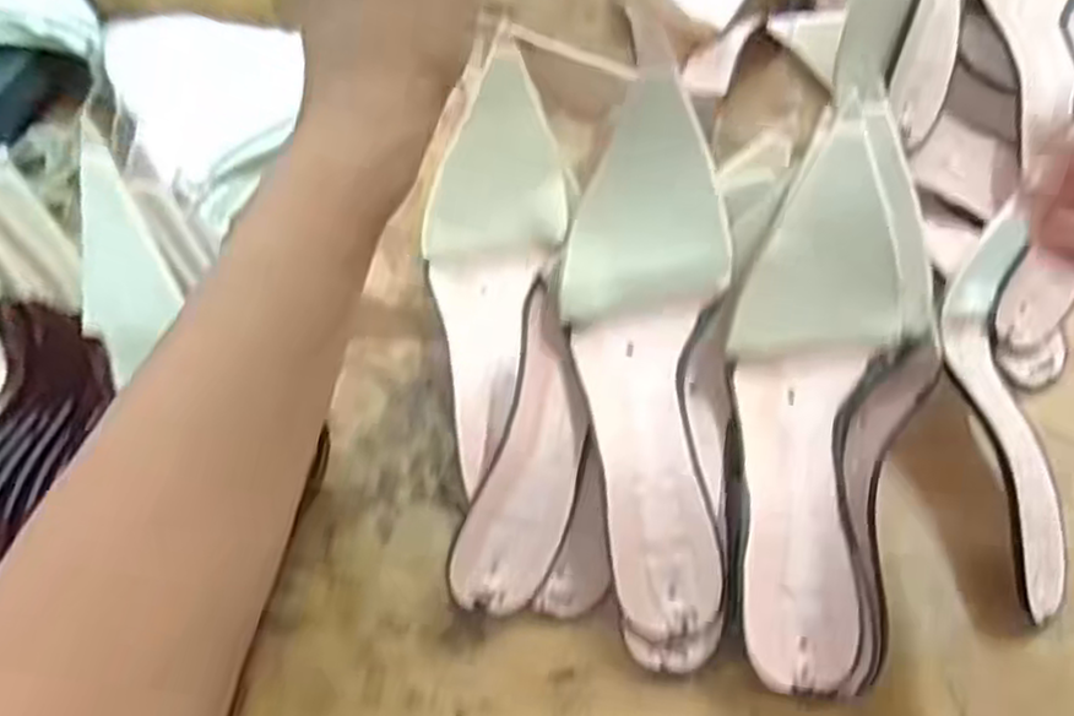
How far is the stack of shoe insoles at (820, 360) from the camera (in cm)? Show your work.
Edge pixels: (835, 112), (831, 695)
Physical span ≈ 25.2 cm
Apparent span = √((835 − 831)² + (695 − 112)²) = 583 px
Focal length ≈ 880 px
Distance from the camera = focal length × physical span / apparent span = 880 × 25.2 / 583 = 38.0 cm
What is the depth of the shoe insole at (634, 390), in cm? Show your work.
Edge pixels: (653, 67), (653, 646)
Physical span ≈ 25.1 cm
Apparent span = 646 − 67 = 579 px
Distance from the camera = focal length × physical span / apparent span = 880 × 25.1 / 579 = 38.1 cm
